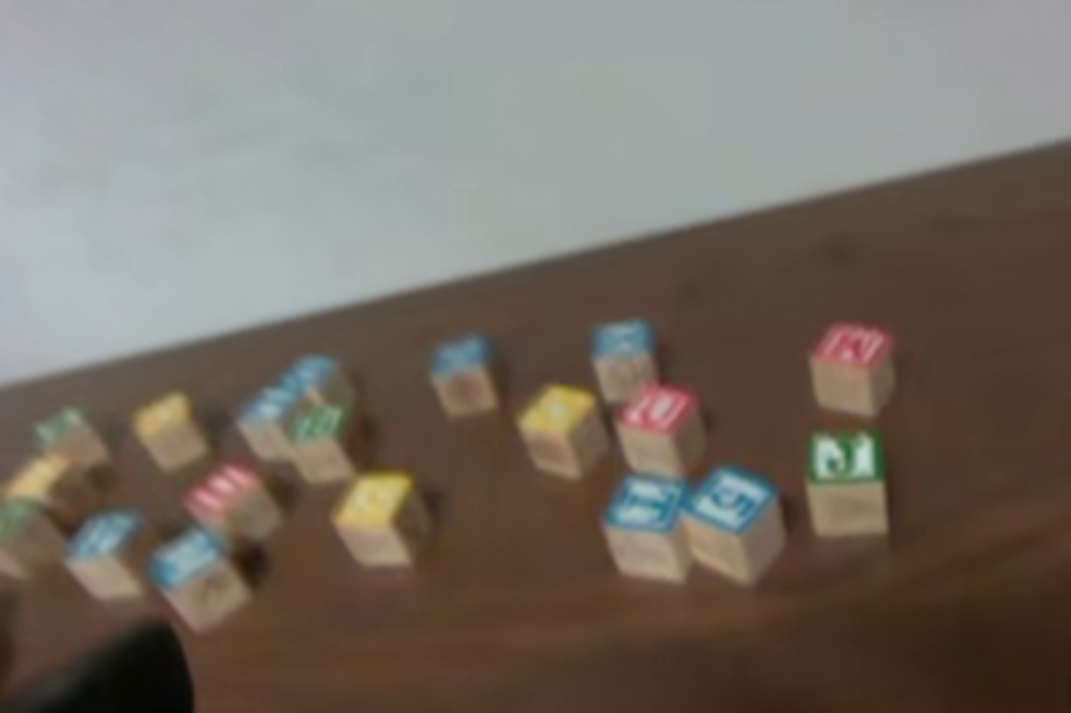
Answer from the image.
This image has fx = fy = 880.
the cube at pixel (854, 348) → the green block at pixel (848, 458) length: 7.5 cm
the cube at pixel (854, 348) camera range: 41.4 cm
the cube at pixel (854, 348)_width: 3.8 cm
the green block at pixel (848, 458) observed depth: 35.7 cm
